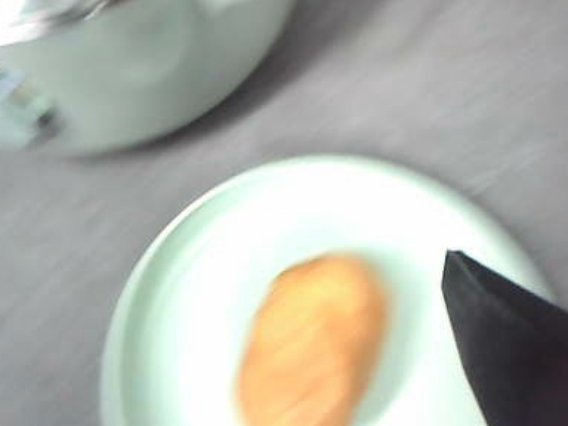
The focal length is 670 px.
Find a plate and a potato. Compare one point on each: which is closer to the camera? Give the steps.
Plate: at (194, 290), depth ≈ 34.2 cm
Potato: at (315, 337), depth ≈ 27.4 cm
Compare the depths: 27.4 < 34.2
Closer to the camera: potato
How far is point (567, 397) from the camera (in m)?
0.083
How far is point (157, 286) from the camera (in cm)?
33.7
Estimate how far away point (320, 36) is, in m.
0.404
